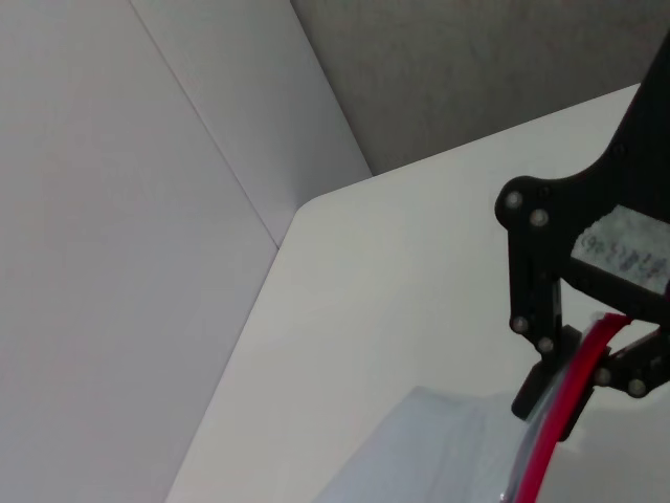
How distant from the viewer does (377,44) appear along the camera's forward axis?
2.716ft

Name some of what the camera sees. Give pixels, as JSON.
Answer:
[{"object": "zipper", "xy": [544, 461]}]

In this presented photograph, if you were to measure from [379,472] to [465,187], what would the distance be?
0.290 metres

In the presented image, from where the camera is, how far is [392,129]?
0.896 m

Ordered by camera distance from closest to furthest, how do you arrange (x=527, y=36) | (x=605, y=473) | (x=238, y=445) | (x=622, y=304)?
(x=622, y=304) → (x=605, y=473) → (x=238, y=445) → (x=527, y=36)

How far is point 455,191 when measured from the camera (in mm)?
571

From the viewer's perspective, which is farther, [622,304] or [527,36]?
[527,36]

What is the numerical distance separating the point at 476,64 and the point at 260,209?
0.371 meters

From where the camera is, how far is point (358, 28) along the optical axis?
2.700 ft

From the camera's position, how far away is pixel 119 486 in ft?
1.277

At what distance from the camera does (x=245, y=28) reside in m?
0.705

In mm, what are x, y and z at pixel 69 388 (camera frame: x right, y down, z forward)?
(-150, 78, 373)

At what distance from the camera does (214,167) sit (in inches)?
22.66

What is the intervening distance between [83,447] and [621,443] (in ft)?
0.954

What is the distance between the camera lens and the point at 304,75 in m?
0.826

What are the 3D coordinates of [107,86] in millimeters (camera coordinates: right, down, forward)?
(-162, -124, 473)

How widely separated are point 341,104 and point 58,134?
529mm
